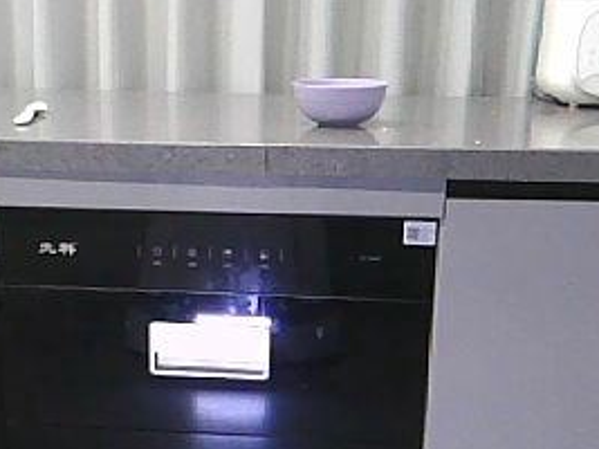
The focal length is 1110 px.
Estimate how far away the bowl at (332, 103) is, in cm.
150.2
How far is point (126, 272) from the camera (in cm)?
147.5
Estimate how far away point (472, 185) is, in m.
1.372
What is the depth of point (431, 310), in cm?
143.2
